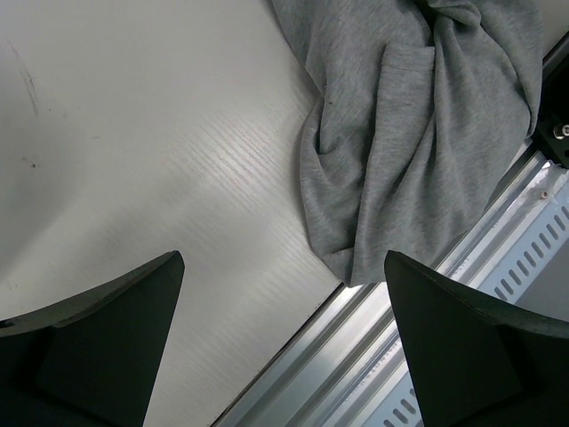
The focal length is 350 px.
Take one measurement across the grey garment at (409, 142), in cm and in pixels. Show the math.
True span ≈ 16.3 cm
Opposite edges: (301, 142), (521, 142)
Apparent span = 521 − 301 = 220 px
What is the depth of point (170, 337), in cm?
23.4
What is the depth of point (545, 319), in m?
0.078
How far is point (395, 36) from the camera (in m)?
0.227
